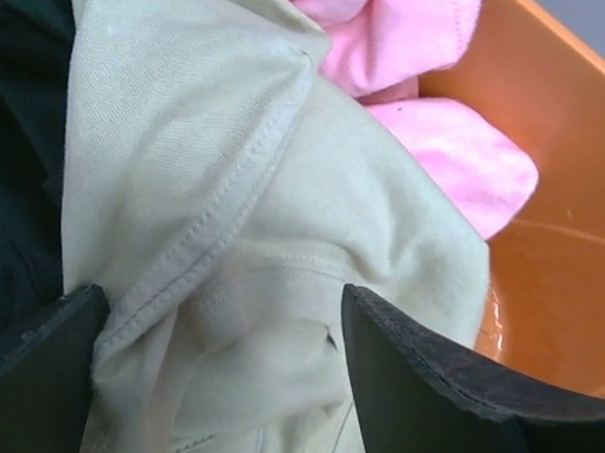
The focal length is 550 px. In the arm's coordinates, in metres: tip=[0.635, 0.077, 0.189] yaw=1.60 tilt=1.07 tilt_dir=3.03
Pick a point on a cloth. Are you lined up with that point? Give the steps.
Cloth: pixel (235, 188)
Going straight down, the gripper lands at: (220, 296)
Offset right in the picture ≈ -0.001 m
Offset up in the picture ≈ 0.024 m
Picture right, in the arm's axes = (cos(yaw), sin(yaw)) = (cos(1.60), sin(1.60)) = (-0.029, 1.000)
Picture up, in the arm's axes = (-sin(yaw), cos(yaw)) = (-1.000, -0.029)
Move = offset right × picture right + offset up × picture up = -0.001 × (-0.029, 1.000) + 0.024 × (-1.000, -0.029) = (-0.024, -0.002) m
Goal = tip + move = (0.635, 0.077) + (-0.024, -0.002) = (0.611, 0.075) m
Length of the move = √((-0.024)² + (-0.002)²) = 0.024 m
Lined up (within 0.02 m)? 0.024 ≥ 0.02, so no
